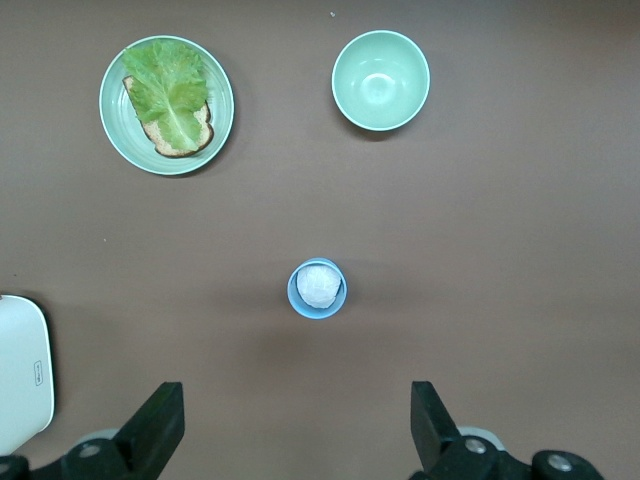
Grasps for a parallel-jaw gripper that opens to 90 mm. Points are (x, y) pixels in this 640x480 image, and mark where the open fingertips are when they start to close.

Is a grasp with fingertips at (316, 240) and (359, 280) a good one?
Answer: No

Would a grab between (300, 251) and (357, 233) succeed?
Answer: No

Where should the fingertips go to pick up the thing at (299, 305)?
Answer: [[288, 300], [348, 296]]

